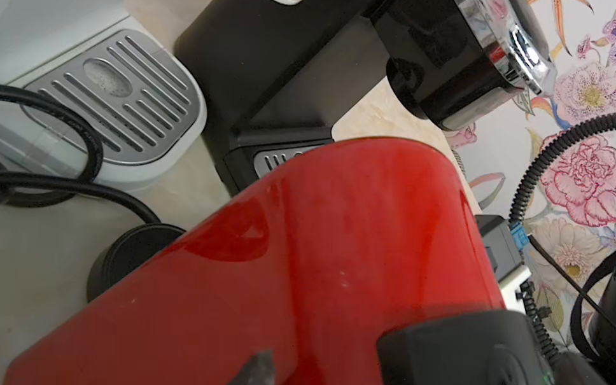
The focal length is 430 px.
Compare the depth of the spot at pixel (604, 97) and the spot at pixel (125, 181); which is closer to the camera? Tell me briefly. Looks like the spot at pixel (125, 181).
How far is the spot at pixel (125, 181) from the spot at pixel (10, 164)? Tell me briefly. approx 4.9 cm
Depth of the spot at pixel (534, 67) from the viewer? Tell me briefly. Depth: 22.0 cm.
